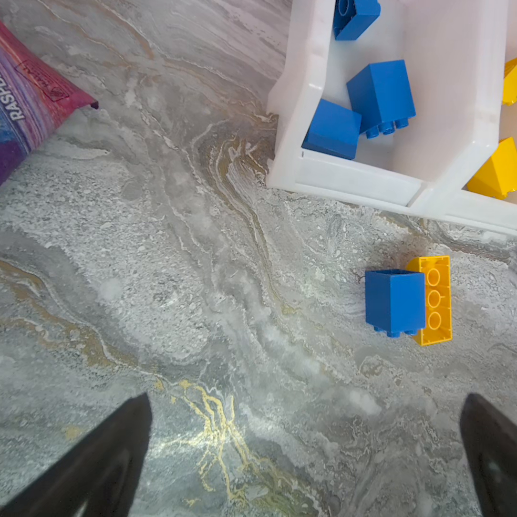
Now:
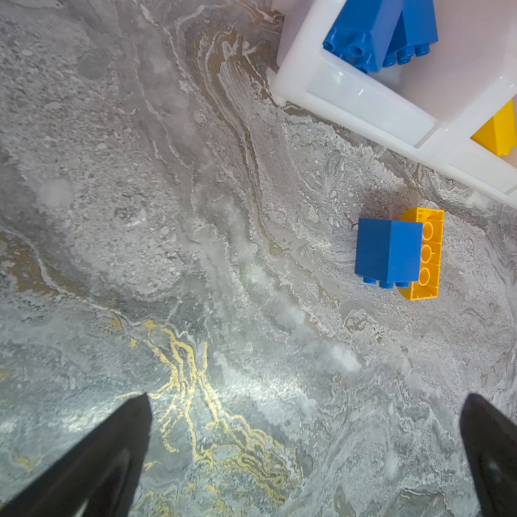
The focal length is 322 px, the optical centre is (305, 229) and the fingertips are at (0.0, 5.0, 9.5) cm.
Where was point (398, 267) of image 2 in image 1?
[402, 317]
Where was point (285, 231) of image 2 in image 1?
[295, 292]
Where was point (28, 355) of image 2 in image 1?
[97, 413]
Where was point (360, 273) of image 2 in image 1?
[370, 322]
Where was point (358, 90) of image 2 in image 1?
[341, 172]
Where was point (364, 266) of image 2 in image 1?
[372, 316]
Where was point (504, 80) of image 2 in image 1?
[477, 143]
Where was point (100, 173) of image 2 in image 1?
[141, 269]
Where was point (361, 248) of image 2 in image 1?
[368, 299]
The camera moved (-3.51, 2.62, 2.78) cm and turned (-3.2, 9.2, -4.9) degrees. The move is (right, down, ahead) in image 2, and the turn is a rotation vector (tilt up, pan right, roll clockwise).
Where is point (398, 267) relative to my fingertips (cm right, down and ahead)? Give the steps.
Match in image 1: (402, 317)
Lens distortion: small
Corrected for the turn = (402, 317) rotated by (3.2, -9.2, 4.9) degrees = (340, 301)
Shift in x = 340 − 398 = -58 px
Pixels from centre = 340 − 305 = 35 px
Depth = (focal length × move right − pixels from centre × move ahead) / shift = (322 × (-3.51) − 35 × 2.78) / (-58) = (-1130.22 − 97.3) / (-58) = -1227.52 / (-58) = 21.2 cm
Right of the camera ≈ 6.2 cm
Down from the camera ≈ 2.3 cm
Offset = (right, down, depth) − fingertips = (6.2, 2.3, 21.2) − (0.0, 5.0, 9.5) = (6.2, -2.7, 11.7) cm
Between the fingers? no
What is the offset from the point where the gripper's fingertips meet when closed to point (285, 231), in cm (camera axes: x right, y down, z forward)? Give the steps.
Match in image 1: (295, 292)
Lens distortion: small
Corrected for the turn = (295, 292) rotated by (3.2, -9.2, 4.9) degrees = (238, 271)
Shift in x = 238 − 285 = -47 px
Pixels from centre = 238 − 305 = -67 px
Depth = (focal length × move right − pixels from centre × move ahead) / shift = (322 × (-3.51) − (-67) × 2.78) / (-47) = (-1130.22 − (-186.26)) / (-47) = -943.96 / (-47) = 20.1 cm
Right of the camera = (x − centre x) × depth / focal length = (285 − 305) × 20.1 / 322 = -1.2 cm
Down from the camera = (y − centre y) × depth / focal length = (231 − 229) × 20.1 / 322 = 0.1 cm
Offset = (right, down, depth) − fingertips = (-1.2, 0.1, 20.1) − (0.0, 5.0, 9.5) = (-1.2, -4.9, 10.6) cm
Between the fingers? no
